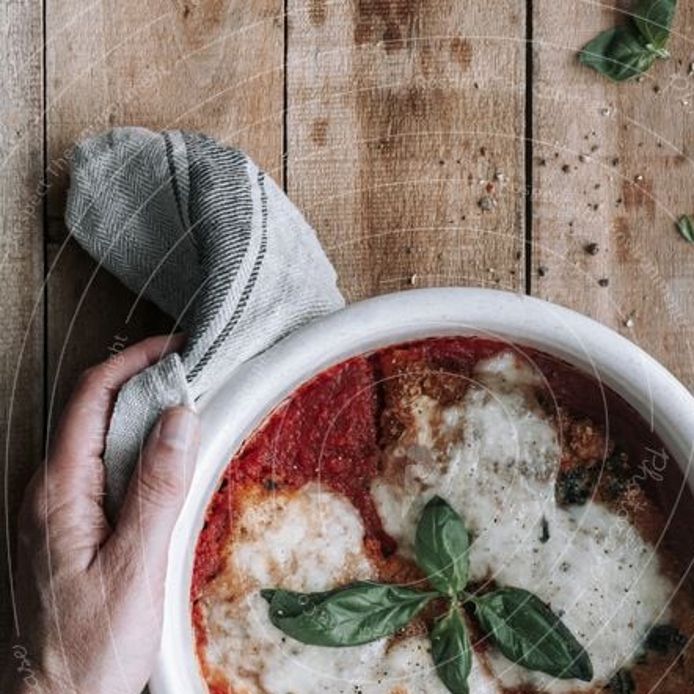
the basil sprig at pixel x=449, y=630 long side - 5.1 in
